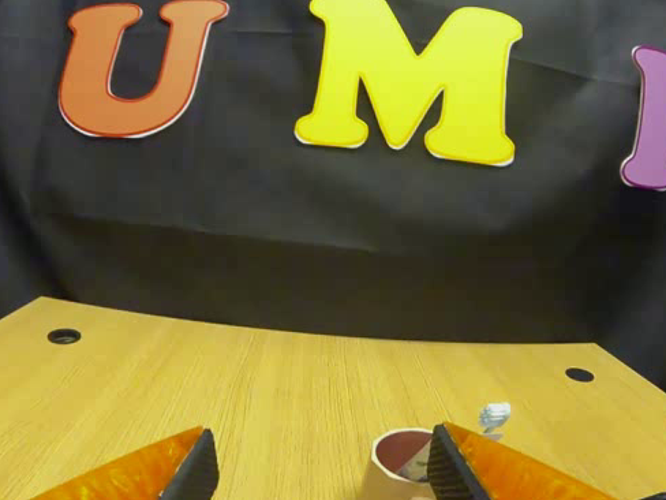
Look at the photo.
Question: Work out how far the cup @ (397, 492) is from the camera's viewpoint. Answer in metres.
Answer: 0.256 metres

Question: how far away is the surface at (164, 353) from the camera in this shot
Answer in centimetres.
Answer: 55.8 centimetres

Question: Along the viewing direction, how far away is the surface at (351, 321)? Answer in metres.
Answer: 0.698 metres

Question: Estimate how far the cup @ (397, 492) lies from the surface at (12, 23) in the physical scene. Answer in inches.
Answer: 36.9 inches

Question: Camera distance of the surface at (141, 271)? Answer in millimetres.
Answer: 662 millimetres

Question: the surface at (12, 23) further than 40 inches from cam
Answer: no

